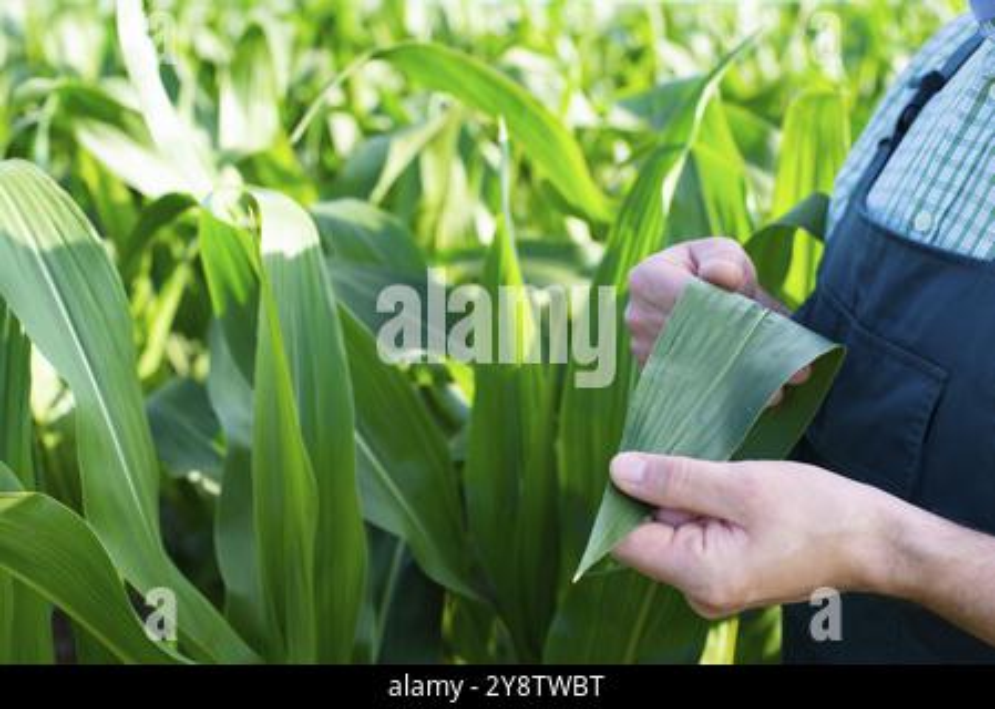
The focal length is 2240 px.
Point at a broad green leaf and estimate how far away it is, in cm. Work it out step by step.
Position in the image: (513, 453)
Edges: (504, 142), (521, 656)
Size in pixels = √((521 - 504)² + (656 - 142)²) = 514 px
Physical size ≈ 39.1 cm
Distance = focal length × physical size / size in pixels = 2240 × 39.1 / 514 = 170.4 cm
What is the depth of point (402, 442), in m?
1.737
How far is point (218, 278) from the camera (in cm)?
166.2
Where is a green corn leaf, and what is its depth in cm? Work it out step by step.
Position in the image: (614, 269)
Edges: (566, 570), (739, 47)
Size in pixels = √((739 - 566)² + (570 - 47)²) = 551 px
Physical size ≈ 41.4 cm
Distance = focal length × physical size / size in pixels = 2240 × 41.4 / 551 = 168.3 cm
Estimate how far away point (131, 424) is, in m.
1.527
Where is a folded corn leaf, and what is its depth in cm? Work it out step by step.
Position in the image: (716, 395)
Edges: (577, 577), (790, 320)
Size in pixels = √((790 - 577)² + (577 - 320)²) = 334 px
Physical size ≈ 20.6 cm
Distance = focal length × physical size / size in pixels = 2240 × 20.6 / 334 = 138.2 cm
